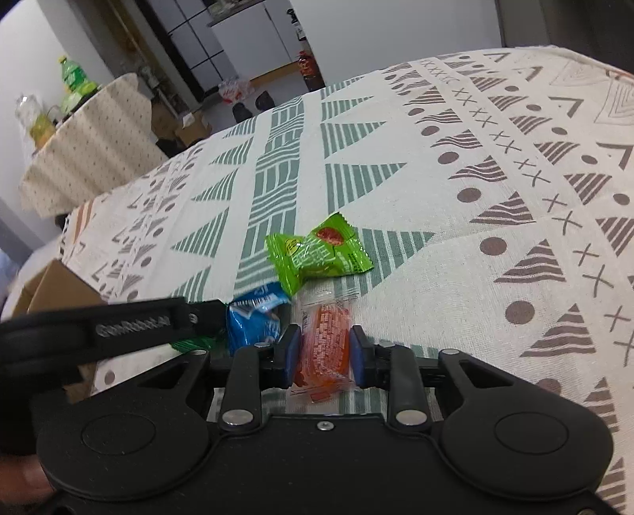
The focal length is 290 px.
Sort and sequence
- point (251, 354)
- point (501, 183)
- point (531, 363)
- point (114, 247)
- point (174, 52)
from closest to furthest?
point (251, 354) → point (531, 363) → point (501, 183) → point (114, 247) → point (174, 52)

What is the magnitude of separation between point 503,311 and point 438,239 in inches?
2.52

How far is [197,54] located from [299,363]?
3.39 metres

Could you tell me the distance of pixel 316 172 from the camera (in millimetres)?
277

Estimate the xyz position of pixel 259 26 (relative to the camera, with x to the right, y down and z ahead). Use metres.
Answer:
(-0.537, -1.909, 1.807)

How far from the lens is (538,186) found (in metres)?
0.17

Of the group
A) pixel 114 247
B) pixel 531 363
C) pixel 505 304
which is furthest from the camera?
pixel 114 247

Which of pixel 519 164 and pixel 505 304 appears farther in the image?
pixel 519 164

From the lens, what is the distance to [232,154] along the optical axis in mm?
391

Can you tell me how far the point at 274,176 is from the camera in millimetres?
304

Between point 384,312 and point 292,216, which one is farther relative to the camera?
point 292,216

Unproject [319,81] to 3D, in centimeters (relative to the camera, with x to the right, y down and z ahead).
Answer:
(-3.6, -107.8, 154.9)

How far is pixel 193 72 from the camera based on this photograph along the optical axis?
249.7cm

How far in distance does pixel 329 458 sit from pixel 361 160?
0.827 ft

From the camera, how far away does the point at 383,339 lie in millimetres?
155

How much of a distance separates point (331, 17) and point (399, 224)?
49.82 inches

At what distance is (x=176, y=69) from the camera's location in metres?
2.41

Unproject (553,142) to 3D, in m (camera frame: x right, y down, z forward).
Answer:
(0.197, -0.102, 0.183)

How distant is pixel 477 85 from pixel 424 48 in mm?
1134

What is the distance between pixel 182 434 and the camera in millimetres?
47

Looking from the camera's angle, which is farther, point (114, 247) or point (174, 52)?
point (174, 52)

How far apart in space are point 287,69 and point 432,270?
2.60m

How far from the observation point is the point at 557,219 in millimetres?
151
